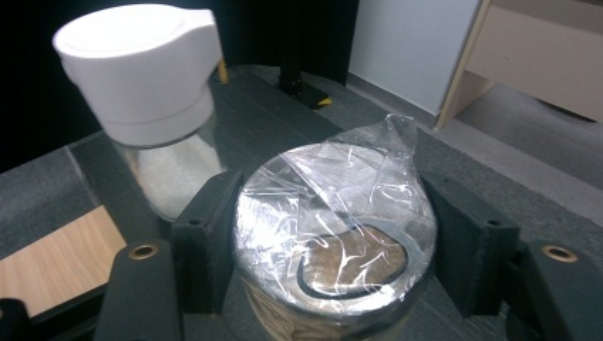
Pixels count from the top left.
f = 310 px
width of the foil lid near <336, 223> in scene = 2.2 in
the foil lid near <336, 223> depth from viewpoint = 3.3 in
